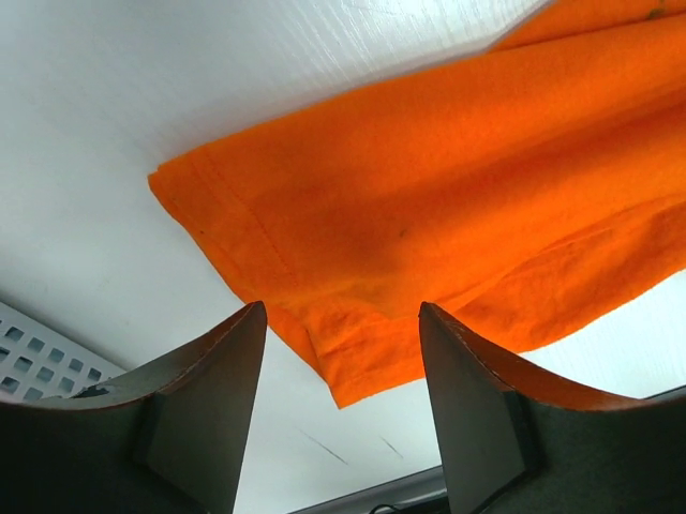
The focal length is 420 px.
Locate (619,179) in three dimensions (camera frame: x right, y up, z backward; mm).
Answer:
(104, 32, -158)

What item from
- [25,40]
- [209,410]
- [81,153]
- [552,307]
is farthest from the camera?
[552,307]

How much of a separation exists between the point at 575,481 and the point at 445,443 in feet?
0.21

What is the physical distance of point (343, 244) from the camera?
6.81 inches

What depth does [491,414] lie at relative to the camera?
0.254 feet

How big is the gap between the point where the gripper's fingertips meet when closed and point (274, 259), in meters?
0.05

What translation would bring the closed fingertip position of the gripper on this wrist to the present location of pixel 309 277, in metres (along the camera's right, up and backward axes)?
(-0.014, 0.011, -0.034)

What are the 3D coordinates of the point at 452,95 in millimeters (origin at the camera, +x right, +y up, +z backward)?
(38, 59, -148)

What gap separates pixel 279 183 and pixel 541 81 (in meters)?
0.10

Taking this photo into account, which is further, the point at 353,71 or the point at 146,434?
the point at 353,71

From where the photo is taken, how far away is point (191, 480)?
0.08 meters

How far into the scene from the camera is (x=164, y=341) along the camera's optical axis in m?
0.23

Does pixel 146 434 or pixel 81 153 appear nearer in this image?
pixel 146 434

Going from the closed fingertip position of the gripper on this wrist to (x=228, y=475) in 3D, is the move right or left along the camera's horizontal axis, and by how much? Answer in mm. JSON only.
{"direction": "left", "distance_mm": 28}

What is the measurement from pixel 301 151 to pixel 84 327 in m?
0.16

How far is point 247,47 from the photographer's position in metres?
0.14

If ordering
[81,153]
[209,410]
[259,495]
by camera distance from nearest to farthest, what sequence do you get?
[209,410], [81,153], [259,495]

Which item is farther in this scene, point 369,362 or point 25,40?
point 369,362

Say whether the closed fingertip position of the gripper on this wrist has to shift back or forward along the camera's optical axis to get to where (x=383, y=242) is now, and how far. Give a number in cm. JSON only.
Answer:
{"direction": "forward", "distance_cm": 2.2}

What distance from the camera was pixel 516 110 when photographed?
5.89 inches

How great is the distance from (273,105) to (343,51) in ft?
0.10

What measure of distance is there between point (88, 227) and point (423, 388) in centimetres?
20.5

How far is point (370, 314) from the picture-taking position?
20.9 centimetres

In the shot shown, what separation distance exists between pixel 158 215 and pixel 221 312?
0.06 metres

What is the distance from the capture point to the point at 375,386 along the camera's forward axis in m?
0.23

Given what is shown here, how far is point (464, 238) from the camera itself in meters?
0.17

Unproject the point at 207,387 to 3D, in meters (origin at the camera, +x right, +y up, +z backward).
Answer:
(-0.029, -0.026, -0.089)
